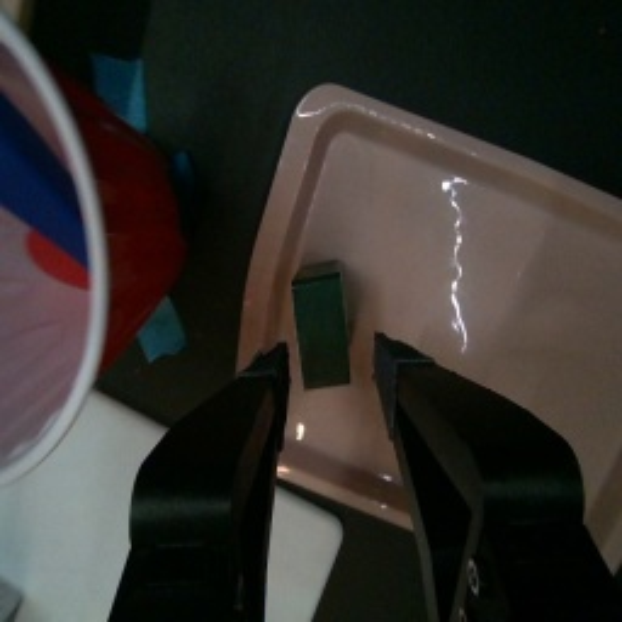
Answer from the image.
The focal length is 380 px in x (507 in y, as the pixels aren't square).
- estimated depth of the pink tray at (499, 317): 0.191 m
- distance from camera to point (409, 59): 0.174 m
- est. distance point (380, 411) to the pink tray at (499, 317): 0.070 m
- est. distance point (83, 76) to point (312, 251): 0.129 m
